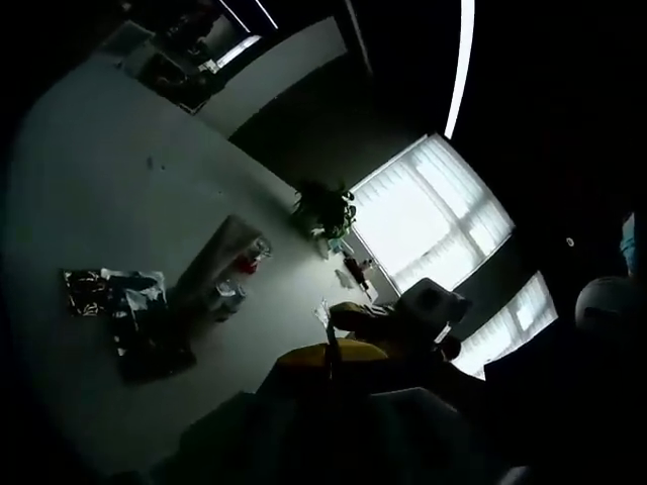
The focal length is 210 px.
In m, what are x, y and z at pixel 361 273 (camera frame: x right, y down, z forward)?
(0.256, 0.229, 1.589)

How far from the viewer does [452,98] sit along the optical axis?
1466mm

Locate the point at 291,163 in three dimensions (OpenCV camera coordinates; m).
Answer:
(-0.522, -1.164, 2.939)

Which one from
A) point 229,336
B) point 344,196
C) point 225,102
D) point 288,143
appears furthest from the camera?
point 288,143

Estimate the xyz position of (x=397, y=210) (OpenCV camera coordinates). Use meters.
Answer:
(0.873, -0.401, 2.534)

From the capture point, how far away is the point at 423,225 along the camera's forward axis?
2414 millimetres

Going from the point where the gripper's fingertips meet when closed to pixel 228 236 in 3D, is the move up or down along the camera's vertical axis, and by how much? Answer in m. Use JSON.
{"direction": "up", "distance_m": 0.058}

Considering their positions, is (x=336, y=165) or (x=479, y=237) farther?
(x=336, y=165)

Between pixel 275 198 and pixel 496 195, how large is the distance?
273.3 cm

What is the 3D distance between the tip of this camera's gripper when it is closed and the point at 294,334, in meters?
0.411

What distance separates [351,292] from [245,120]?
2798 mm

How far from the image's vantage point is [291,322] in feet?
1.689

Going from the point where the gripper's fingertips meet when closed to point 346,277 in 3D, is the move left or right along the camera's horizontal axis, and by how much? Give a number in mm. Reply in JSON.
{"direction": "right", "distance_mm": 121}

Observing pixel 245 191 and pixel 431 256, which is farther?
pixel 431 256

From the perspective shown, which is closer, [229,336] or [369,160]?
[229,336]

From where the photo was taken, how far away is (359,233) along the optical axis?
2.640m

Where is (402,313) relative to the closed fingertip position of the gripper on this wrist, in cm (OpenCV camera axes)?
(9.7, 3.9, 12.3)

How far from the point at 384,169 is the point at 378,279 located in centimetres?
142.7

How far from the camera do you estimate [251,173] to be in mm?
1034

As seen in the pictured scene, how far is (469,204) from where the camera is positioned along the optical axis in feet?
7.334

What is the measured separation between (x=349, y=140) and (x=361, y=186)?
709mm

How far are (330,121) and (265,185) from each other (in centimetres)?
232.6

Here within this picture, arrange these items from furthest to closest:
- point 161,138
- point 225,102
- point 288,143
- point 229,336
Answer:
1. point 288,143
2. point 225,102
3. point 161,138
4. point 229,336

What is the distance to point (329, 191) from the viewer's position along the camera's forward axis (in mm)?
1118

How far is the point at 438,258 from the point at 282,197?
1959 mm

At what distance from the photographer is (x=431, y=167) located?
245.0 centimetres

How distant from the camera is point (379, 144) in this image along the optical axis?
8.606 feet
